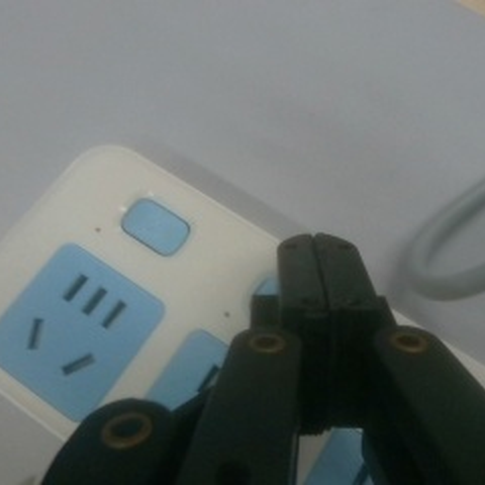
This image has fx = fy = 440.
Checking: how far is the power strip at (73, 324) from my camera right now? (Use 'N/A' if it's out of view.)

Approximately 0.110 m.

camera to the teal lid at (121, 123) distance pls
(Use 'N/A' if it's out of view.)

N/A

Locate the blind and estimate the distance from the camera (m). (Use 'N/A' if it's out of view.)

N/A

